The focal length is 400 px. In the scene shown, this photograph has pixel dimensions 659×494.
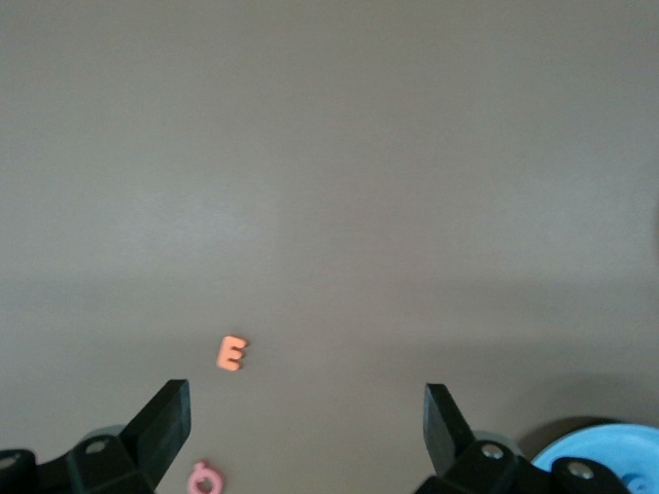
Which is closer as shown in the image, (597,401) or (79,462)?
(79,462)

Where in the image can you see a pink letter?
(204, 482)

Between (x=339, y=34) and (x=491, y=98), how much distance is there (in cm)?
15.8

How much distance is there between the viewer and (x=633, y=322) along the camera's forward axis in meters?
0.362

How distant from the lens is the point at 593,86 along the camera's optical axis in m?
0.366

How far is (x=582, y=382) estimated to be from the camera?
0.365 meters

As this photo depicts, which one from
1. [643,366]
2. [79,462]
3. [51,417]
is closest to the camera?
[79,462]

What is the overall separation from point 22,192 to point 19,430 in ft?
0.805

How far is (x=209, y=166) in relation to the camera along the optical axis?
39.4cm

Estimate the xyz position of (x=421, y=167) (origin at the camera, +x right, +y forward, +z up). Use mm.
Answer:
(84, 378, 80)

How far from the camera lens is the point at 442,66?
1.235ft

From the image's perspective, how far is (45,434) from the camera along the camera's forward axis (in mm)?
406

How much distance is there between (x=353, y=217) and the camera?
1.255ft

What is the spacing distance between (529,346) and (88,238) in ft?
1.463

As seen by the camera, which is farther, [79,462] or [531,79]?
[531,79]

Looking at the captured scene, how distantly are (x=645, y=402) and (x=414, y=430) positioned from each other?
21.0 centimetres

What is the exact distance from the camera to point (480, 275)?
0.373 meters

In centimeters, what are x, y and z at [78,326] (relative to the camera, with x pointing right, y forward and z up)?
(-25.9, 40.4, -7.7)
